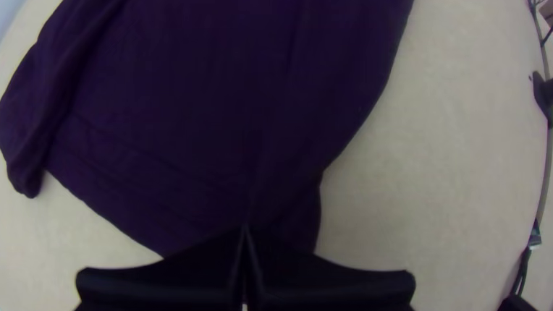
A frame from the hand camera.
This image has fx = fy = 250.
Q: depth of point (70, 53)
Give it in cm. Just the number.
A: 13.4
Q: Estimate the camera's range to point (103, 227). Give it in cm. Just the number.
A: 14.3
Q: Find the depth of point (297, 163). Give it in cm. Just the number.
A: 13.5
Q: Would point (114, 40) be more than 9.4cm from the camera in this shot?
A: yes
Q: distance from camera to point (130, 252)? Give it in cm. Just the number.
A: 14.0
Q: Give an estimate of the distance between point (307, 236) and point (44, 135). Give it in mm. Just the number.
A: 209
